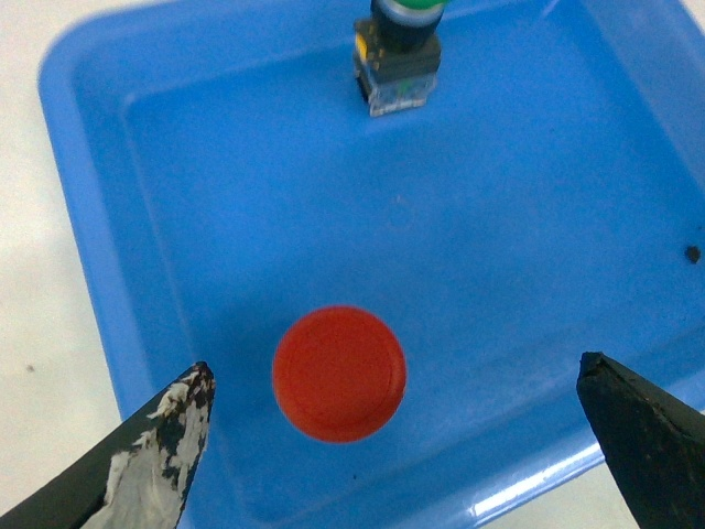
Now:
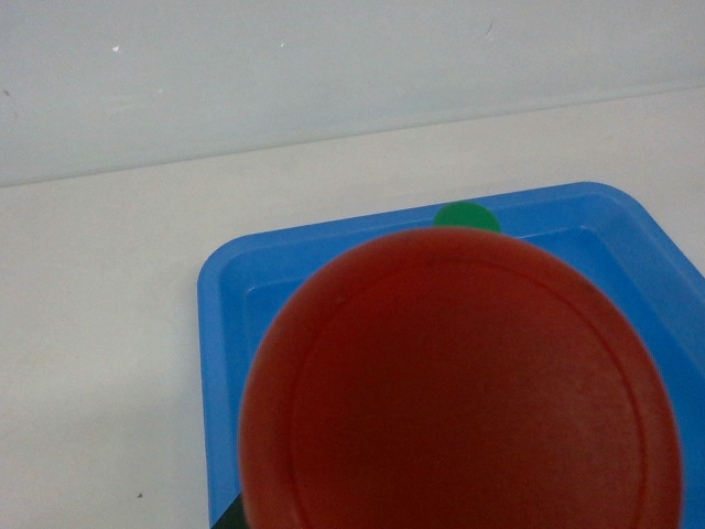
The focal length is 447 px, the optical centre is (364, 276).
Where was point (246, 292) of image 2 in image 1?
[123, 103]
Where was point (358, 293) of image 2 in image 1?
moved
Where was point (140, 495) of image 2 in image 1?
[30, 368]
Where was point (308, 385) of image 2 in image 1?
moved
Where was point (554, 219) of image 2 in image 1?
out of view
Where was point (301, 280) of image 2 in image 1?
[198, 82]
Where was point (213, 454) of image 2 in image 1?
[104, 312]
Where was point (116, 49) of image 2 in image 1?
out of view
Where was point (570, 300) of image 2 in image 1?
on the gripper
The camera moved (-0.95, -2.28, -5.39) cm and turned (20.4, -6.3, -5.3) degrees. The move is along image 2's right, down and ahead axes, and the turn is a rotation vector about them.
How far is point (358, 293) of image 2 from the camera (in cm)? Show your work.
Same point in image 1: it moved, so can't triangulate
Estimated depth ≈ 7.6 cm
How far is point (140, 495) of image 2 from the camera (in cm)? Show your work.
Same point in image 1: (30, 368)
Lens distortion: small
Corrected for the turn = (30, 368) rotated by (-20.4, 6.3, 5.3) degrees = (49, 506)
Shift in x = 49 - 140 = -91 px
Pixels from centre = 49 - 364 = -315 px
Depth = (focal length * move right - pixels from centre * move ahead) / shift = (447 * (-0.95) - (-315) * (-5.39)) / (-91) = (-424.65 - 1697.85) / (-91) = -2122.5 / (-91) = 23.3 cm
